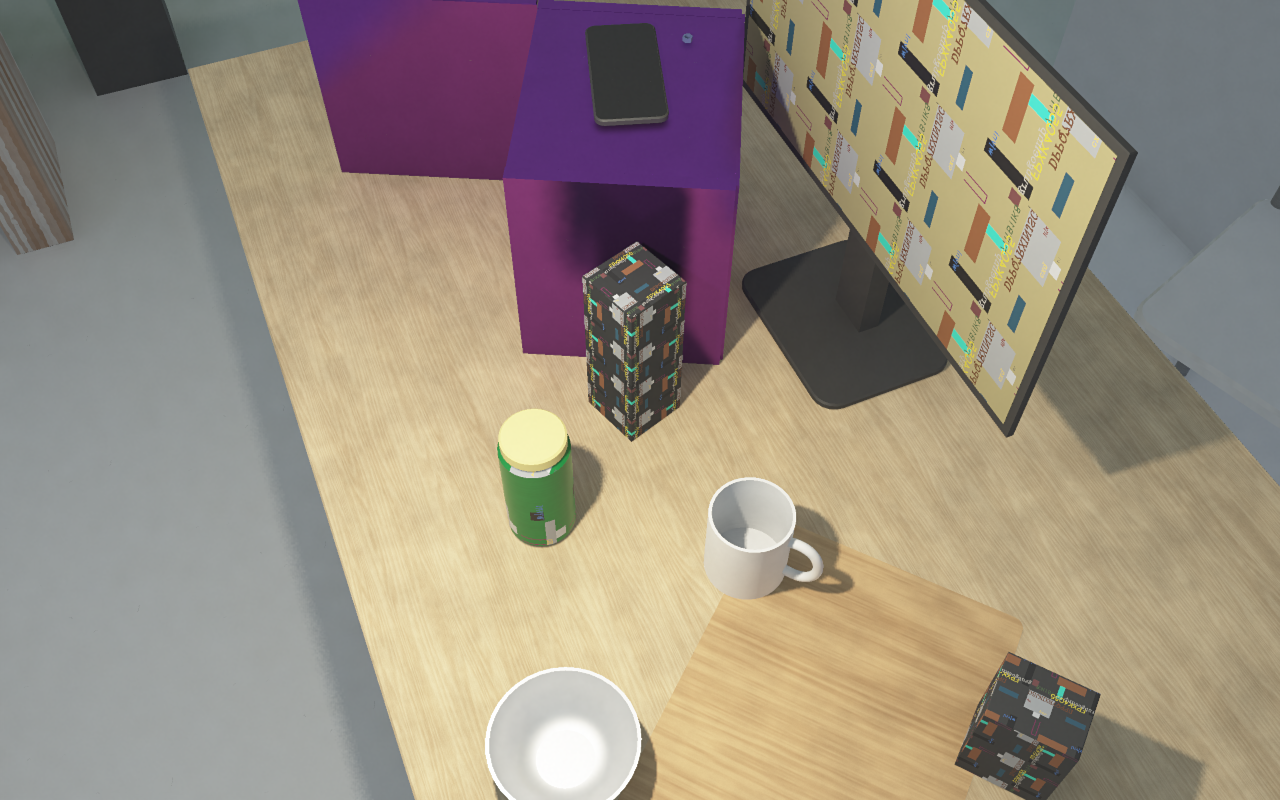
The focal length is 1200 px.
Q1. From the camera, how far is the monitor seen at (x=928, y=195)? No need to be exact. Tell me briefly.
A1. Around 112 cm.

Q2. Say the depth of the box seen at (x=634, y=339). No need to be exact. Tell me briefly.
A2. Depth: 116 cm.

Q3. Is pixel (x=102, y=462) farther from the camera than the mug seen at (x=753, y=527)? Reply YES or NO.
A3. YES

Q4. How far back from the lens is the phone seen at (x=626, y=74)? No need to be exact. Tell me briefly.
A4. About 124 cm from the camera.

Q5. how far pixel (x=853, y=72) from the phone seen at (x=626, y=74)
No need to be exact. Tell me briefly.
A5. Roughly 23 cm in a straight line.

